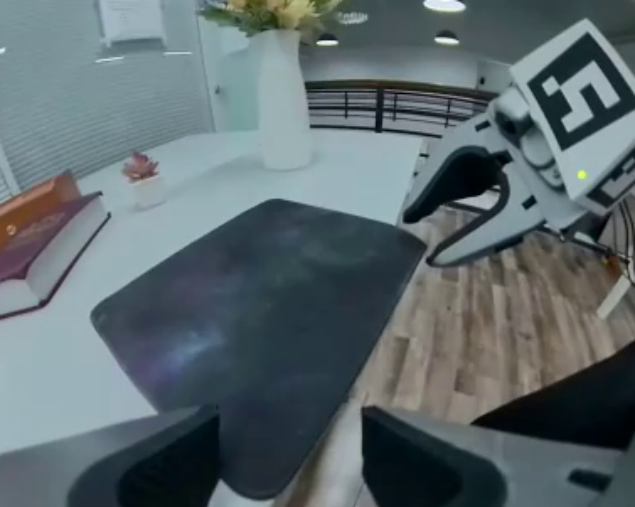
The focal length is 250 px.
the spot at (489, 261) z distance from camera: 1478 mm
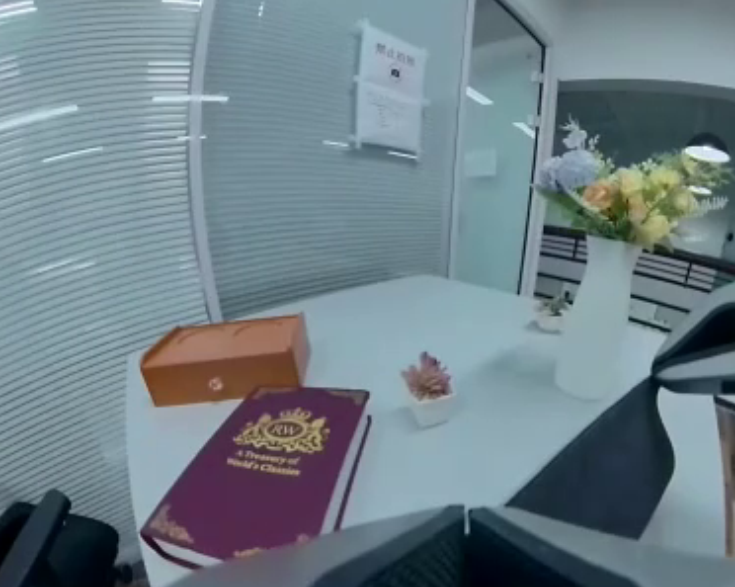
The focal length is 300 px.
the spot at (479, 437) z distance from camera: 303 mm
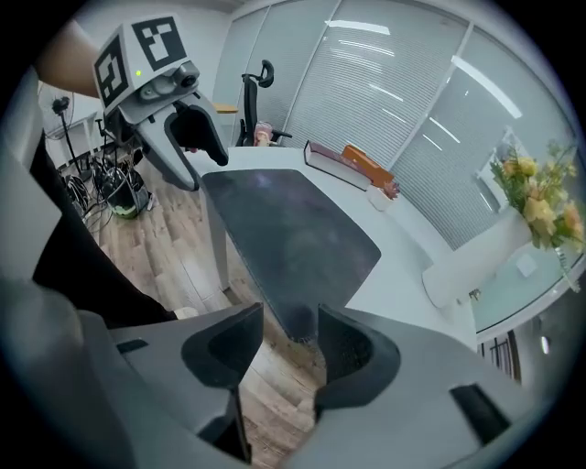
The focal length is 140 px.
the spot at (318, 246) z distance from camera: 169 mm
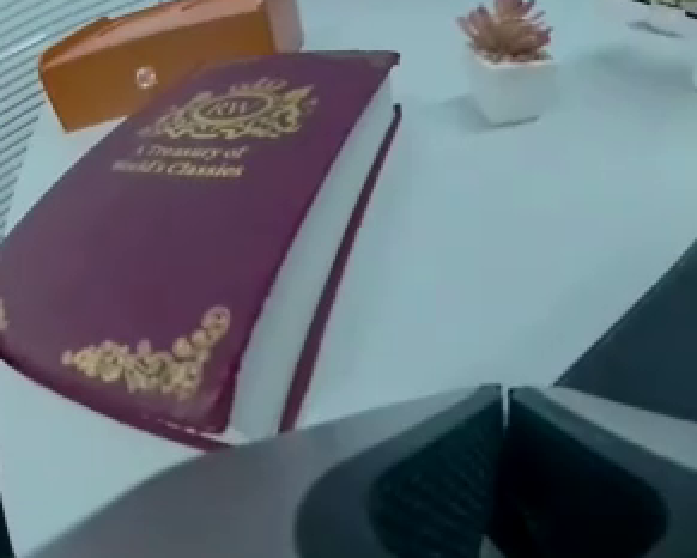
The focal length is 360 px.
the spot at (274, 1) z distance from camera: 282 mm
